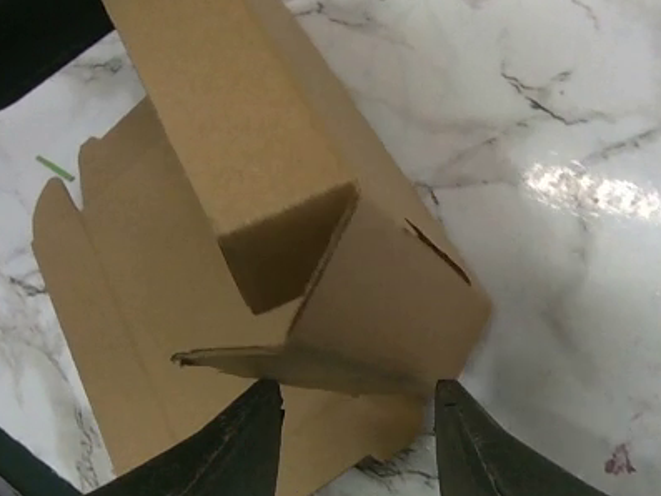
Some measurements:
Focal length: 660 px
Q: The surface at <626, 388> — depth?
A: About 158 millimetres.
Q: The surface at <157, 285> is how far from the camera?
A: About 254 millimetres.
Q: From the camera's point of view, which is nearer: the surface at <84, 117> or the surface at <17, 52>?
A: The surface at <17, 52>.
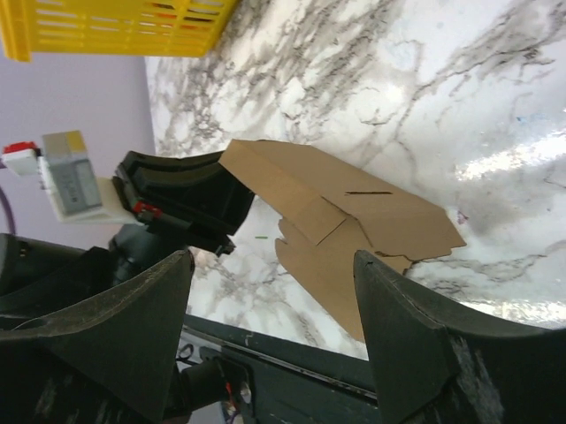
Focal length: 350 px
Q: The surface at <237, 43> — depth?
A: About 440 millimetres.
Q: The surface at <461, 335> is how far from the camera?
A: About 59 millimetres.
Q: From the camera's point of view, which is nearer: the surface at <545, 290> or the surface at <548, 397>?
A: The surface at <548, 397>.
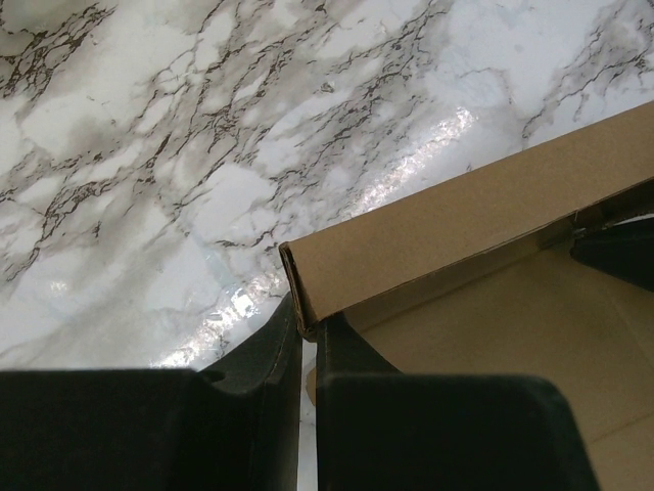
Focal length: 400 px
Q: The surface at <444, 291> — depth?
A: About 193 millimetres.
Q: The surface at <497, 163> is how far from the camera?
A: About 118 millimetres.
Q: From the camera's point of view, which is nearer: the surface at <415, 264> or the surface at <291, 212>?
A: The surface at <415, 264>.
